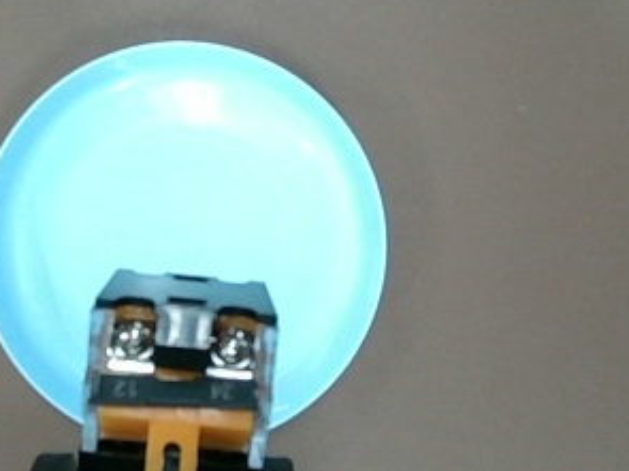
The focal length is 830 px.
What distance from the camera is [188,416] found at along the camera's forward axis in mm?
130

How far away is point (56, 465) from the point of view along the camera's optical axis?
0.493 feet

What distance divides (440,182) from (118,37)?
0.167 m

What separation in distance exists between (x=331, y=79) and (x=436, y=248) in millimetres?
95

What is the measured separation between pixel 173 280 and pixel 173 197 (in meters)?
0.239

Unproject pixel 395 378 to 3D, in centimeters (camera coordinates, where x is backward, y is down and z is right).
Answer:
(-41.0, 6.9, 3.8)

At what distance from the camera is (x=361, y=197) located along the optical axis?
0.387 metres

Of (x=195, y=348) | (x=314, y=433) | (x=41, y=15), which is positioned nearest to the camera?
(x=195, y=348)

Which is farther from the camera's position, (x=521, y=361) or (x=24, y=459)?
(x=521, y=361)

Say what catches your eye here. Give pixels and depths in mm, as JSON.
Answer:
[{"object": "blue plate", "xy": [167, 169], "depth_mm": 381}, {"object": "switch", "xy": [180, 393], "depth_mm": 131}]

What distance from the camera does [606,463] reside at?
1.413 feet

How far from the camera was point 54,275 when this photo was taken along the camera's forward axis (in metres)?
0.375

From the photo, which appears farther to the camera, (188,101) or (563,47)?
(563,47)

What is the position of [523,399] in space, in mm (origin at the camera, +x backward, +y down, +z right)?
(-421, 80, 101)

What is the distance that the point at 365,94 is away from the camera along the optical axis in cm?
39.7

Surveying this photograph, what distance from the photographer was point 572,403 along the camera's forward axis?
42.5cm

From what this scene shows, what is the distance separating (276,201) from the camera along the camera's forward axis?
39.0cm

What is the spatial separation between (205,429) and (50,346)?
26.5 centimetres
